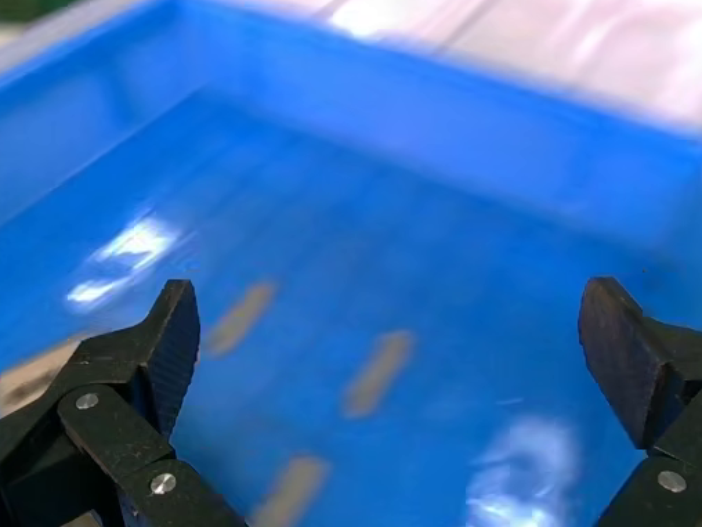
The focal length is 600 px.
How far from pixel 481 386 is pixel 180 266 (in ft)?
0.529

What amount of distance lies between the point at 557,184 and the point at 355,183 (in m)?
0.112

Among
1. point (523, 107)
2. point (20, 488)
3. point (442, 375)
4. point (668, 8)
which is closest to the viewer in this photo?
point (20, 488)

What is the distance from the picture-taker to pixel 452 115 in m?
0.334

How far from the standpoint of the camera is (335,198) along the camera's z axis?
13.57 inches

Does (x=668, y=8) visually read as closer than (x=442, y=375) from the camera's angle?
No

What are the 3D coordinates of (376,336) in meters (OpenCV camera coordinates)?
(0.012, 0.034, 0.283)

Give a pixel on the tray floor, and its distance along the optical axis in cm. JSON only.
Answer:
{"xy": [477, 195], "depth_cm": 34.7}

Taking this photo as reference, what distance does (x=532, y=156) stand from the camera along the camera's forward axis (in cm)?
32.5

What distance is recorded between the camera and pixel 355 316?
0.954 feet

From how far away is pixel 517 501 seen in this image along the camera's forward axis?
0.761ft

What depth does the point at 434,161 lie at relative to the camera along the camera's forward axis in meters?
0.358

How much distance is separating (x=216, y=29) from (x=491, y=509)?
31.4 centimetres

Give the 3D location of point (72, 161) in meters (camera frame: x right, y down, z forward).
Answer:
(-0.164, -0.060, 0.351)

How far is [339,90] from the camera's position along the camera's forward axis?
35.9 centimetres

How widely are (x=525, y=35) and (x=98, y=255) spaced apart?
13.78 inches

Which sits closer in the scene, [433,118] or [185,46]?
[433,118]

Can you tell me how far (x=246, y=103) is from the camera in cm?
39.8
